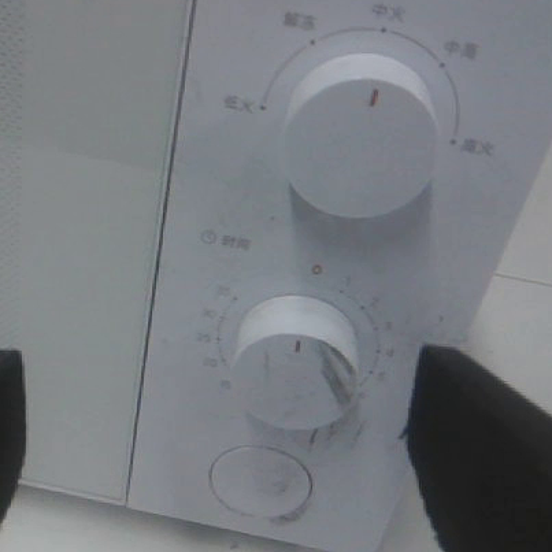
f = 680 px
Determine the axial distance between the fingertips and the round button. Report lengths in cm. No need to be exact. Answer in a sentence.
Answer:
The axial distance from the jaws to the round button is 9 cm.
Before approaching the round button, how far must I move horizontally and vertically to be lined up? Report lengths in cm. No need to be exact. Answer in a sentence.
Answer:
For the TCP to aim directly at the round button, the required in-plane correction is 2 cm to the right and 10 cm down.
